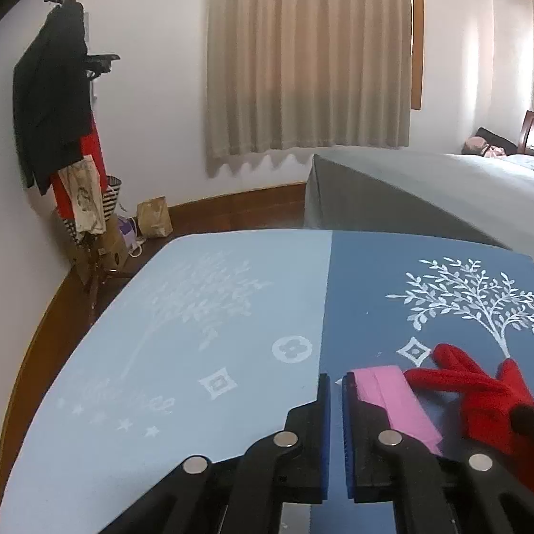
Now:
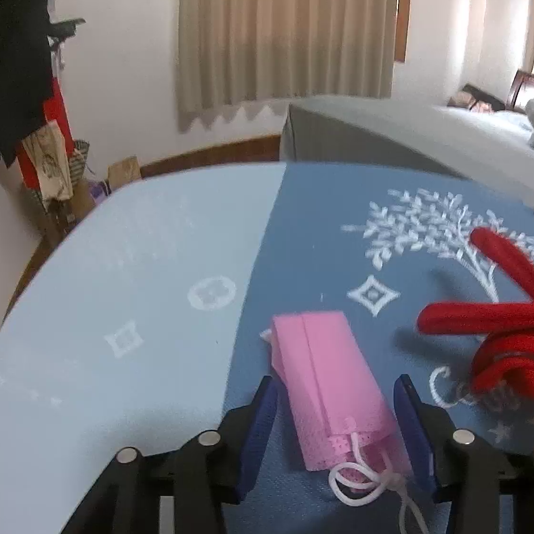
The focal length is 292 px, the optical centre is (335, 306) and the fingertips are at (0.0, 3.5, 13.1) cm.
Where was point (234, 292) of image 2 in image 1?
[310, 349]
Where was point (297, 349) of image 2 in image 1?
[373, 395]
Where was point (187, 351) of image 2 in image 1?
[279, 394]
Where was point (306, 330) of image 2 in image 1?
[377, 380]
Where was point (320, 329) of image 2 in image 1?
[385, 379]
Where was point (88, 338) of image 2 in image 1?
[183, 381]
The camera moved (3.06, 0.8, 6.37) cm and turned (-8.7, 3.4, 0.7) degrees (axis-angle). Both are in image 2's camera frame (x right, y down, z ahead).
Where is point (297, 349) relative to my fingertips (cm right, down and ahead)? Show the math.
In image 1: (373, 395)
Lens distortion: small
Without the rotation = (373, 395) rotated by (8.7, -3.4, -0.7) degrees = (355, 348)
Parallax in x = 355 − 297 = 58 px
Pixels from centre = 355 − 335 = 20 px
Depth = (focal length × move right − pixels from centre × move ahead) ÷ parallax = (292 × 3.06 − 20 × 6.37) ÷ 58 = (893.52 − 127.4) ÷ 58 = 766.12 ÷ 58 = 13.2 cm
Right of the camera = (x − centre x) × depth ÷ focal length = (297 − 335) × 13.2 ÷ 292 = -1.7 cm
Down from the camera = (y − centre y) × depth ÷ focal length = (349 − 306) × 13.2 ÷ 292 = 1.9 cm
Offset = (right, down, depth) − fingertips = (-1.7, 1.9, 13.2) − (0.0, 3.5, 13.1) = (-1.7, -1.6, 0.1) cm
Between the fingers? maybe
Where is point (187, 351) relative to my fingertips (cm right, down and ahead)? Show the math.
In image 1: (279, 394)
Lens distortion: too large to triangulate
Estimated depth ≈ 14.9 cm
Right of the camera ≈ -8.4 cm
Down from the camera ≈ 2.5 cm
Offset = (right, down, depth) − fingertips = (-8.4, 2.5, 14.9) − (0.0, 3.5, 13.1) = (-8.4, -1.0, 1.8) cm
Between the fingers? no
